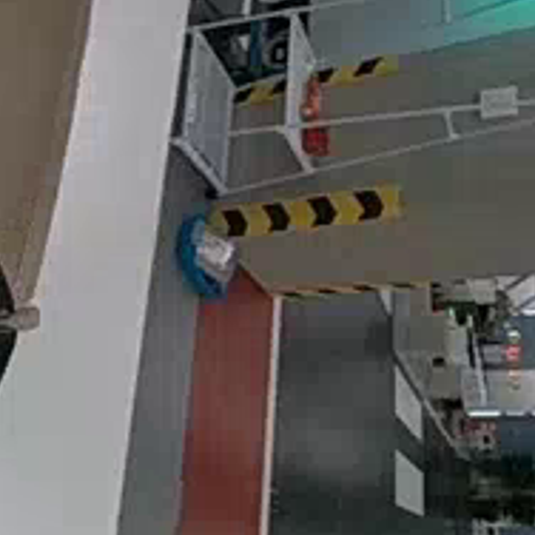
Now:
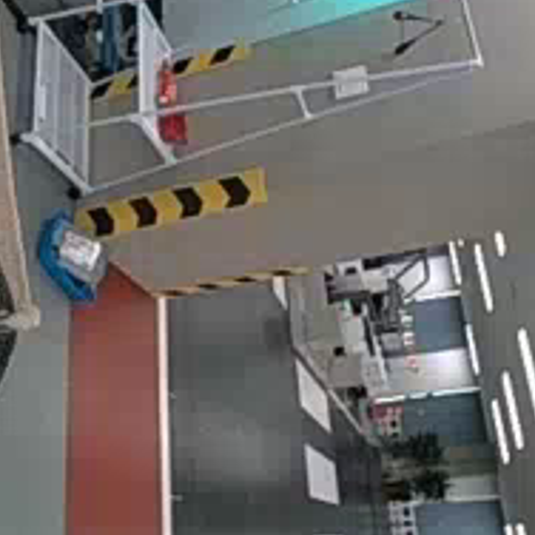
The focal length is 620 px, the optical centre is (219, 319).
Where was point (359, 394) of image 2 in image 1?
[454, 405]
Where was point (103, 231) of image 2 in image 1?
[235, 233]
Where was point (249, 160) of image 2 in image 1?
[387, 175]
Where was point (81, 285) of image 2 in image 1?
[211, 283]
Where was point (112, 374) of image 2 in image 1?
[230, 369]
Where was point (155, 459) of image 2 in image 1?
[260, 454]
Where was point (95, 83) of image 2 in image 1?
[238, 89]
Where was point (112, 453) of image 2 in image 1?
[224, 445]
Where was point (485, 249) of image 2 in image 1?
out of view
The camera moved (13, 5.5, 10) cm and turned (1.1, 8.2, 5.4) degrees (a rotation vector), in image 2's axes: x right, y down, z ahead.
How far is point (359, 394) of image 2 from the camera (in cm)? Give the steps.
Same point in image 1: (454, 405)
Lens distortion: small
With the camera's turn undone = (454, 405) rotated by (-1.1, -8.2, -5.4) degrees = (365, 396)
Shift in x = 365 - 359 = 6 px, too small to triangulate
Depth ≈ 1215.1 cm
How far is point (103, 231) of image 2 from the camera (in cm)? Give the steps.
Same point in image 1: (235, 233)
Lens distortion: small
With the camera's turn undone = (235, 233) rotated by (-1.1, -8.2, -5.4) degrees = (138, 248)
Shift in x = 138 - 103 = 35 px
Pixels from centre = 138 - 219 = -81 px
Depth = (focal length · move right - pixels from centre · move ahead) / shift = (620 · 13 - (-81) · 10) / 35 = (8060 - (-810)) / 35 = 8870 / 35 = 253.4 cm
